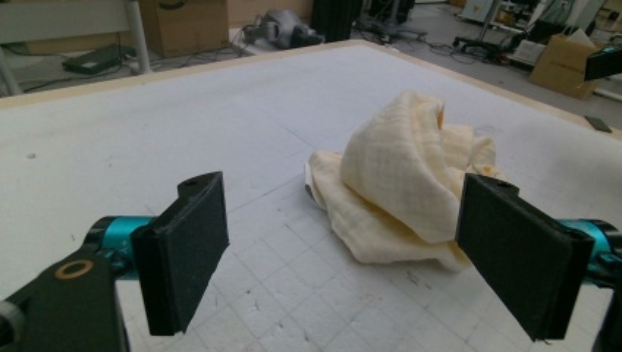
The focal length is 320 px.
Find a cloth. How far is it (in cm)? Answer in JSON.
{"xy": [385, 187], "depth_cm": 18.1}
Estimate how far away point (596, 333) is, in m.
0.175
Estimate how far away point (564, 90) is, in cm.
249.3
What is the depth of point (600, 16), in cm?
307.9
